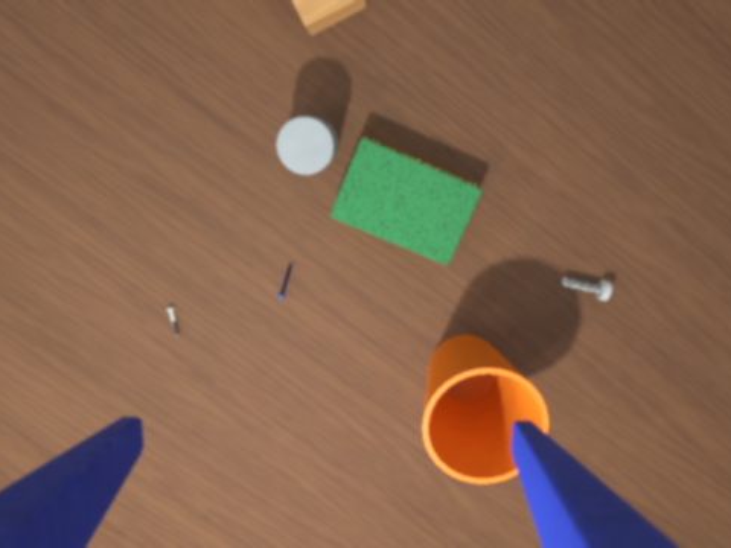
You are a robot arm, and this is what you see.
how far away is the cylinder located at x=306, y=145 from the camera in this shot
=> around 373 mm
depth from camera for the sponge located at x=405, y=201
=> around 406 mm
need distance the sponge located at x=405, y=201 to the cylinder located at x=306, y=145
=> around 75 mm
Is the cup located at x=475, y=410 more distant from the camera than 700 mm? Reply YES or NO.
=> NO
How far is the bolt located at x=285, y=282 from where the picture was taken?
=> around 442 mm
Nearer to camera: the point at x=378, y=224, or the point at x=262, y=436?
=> the point at x=378, y=224
